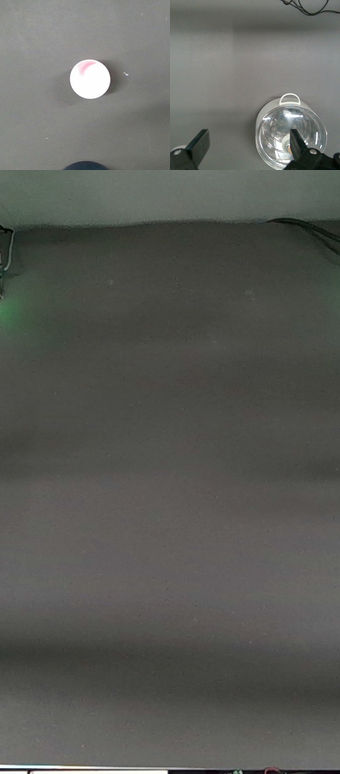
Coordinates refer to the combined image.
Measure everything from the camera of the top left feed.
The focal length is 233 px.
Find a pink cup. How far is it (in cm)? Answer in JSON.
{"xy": [89, 79], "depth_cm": 44.9}
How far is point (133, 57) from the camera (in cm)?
51.0
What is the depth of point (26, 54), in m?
0.507
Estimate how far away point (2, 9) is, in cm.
48.1
